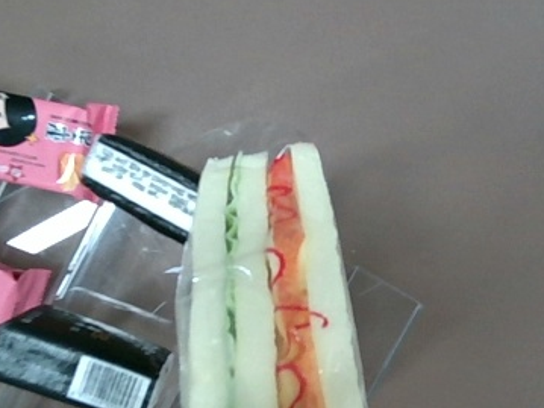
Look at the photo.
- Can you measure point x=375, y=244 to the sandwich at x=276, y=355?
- 9.2 inches
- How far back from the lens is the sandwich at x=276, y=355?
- 6.9 inches
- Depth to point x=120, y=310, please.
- 15.5 inches
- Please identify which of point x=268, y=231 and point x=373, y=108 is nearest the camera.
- point x=268, y=231
